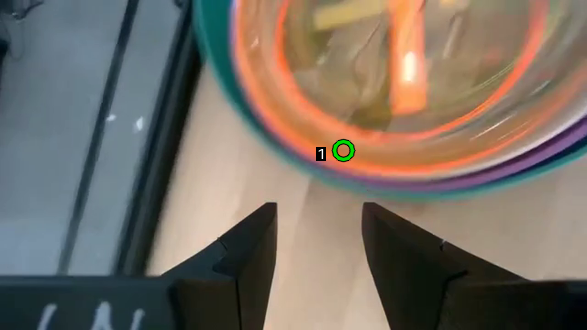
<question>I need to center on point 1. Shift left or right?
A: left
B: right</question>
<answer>B</answer>
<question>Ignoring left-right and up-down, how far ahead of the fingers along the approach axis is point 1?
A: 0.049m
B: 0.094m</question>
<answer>A</answer>
